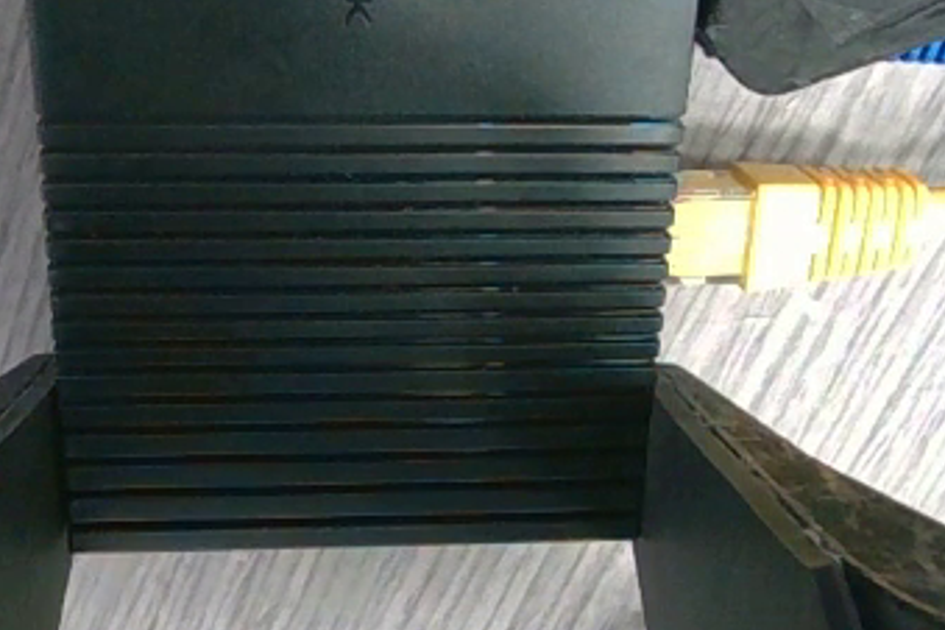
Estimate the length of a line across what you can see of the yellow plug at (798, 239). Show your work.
Real span ≈ 1.3 cm
Edges: (798, 168), (798, 282)
Span in the image = 282 − 168 = 114 px
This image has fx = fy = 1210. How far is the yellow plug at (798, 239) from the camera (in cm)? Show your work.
Distance = focal length × real span ÷ span in the image = 1210 × 1.3 ÷ 114 = 13.8 cm
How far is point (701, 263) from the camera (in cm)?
13.8
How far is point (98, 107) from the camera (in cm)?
11.5
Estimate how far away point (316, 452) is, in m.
0.130
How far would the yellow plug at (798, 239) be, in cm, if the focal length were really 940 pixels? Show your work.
Distance = focal length × real span ÷ span in the image = 940 × 1.3 ÷ 114 = 10.7 cm
